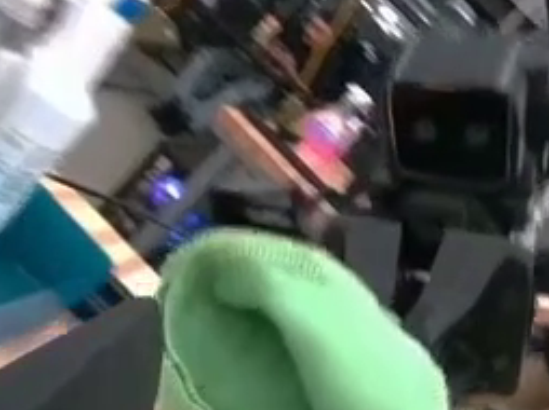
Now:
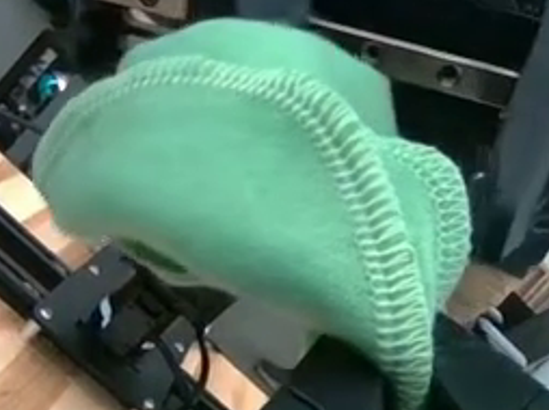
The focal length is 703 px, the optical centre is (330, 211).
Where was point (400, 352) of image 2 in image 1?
moved
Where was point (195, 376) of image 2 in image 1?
out of view
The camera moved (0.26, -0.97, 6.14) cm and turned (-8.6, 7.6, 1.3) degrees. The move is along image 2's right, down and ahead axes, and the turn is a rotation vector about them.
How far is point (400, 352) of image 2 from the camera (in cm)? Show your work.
Match in image 1: it moved, so can't triangulate
Estimated depth ~ 8.2 cm
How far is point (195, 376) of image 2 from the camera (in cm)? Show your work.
Match in image 1: out of view, so can't triangulate
Estimated depth ~ 67.3 cm
